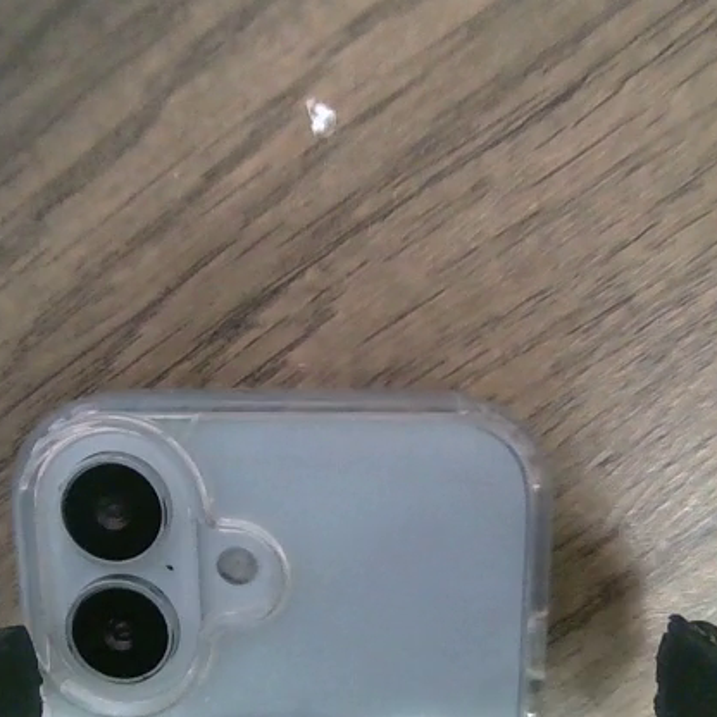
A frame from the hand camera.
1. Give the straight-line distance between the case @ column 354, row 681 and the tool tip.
Close to 6 mm.
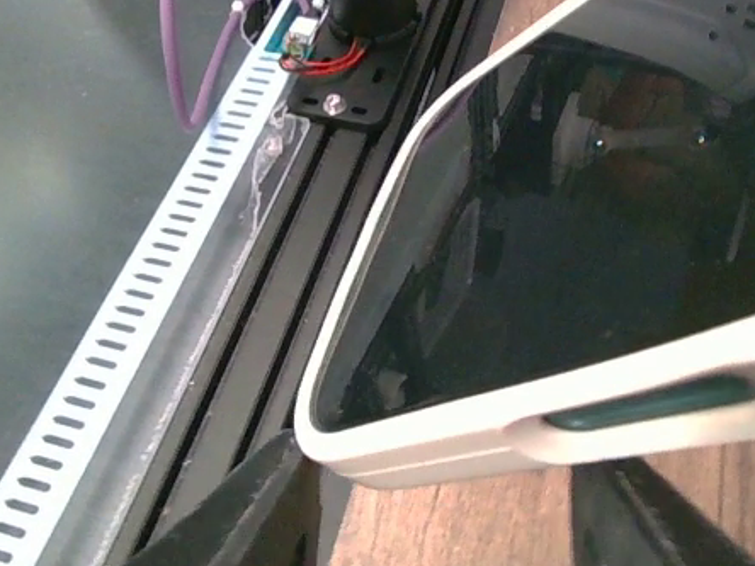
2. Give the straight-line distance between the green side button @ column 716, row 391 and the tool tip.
Close to 56 mm.
